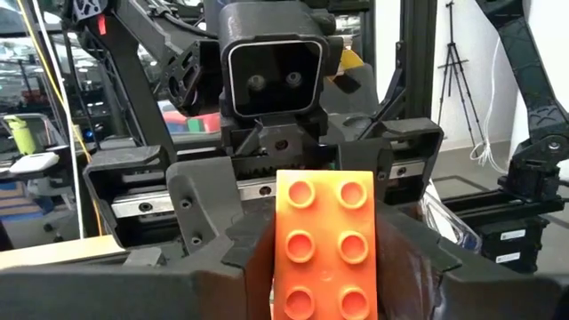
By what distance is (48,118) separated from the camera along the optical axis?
78.91 inches

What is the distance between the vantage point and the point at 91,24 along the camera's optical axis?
1.188 ft

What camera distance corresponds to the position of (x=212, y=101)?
257mm

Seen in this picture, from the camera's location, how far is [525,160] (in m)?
0.478

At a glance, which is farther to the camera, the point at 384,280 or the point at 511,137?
the point at 511,137

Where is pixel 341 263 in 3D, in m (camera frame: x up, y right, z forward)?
(-0.030, 0.017, 0.087)

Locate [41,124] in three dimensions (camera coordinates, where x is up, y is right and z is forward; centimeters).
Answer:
(25.8, -162.8, 188.6)

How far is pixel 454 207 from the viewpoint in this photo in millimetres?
516

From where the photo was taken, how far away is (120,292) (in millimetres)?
36

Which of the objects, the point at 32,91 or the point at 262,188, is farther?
the point at 32,91

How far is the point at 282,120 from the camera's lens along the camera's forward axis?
0.491 ft

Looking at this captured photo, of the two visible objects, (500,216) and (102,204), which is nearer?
(102,204)

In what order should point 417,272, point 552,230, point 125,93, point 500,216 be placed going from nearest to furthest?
point 417,272, point 125,93, point 500,216, point 552,230

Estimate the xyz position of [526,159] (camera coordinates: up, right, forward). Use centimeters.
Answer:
(0.6, 40.1, 47.6)

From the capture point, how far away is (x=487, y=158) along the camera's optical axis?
2847 mm

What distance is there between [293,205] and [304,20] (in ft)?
0.305

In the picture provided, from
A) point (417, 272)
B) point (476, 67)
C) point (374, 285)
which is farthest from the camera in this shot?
point (476, 67)

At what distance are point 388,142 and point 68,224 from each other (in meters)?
2.964

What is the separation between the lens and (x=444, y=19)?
255.0cm

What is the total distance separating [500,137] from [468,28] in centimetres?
114.4

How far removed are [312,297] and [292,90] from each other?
0.101 metres

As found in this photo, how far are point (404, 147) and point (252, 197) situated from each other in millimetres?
93

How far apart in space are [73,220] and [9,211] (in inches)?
24.51
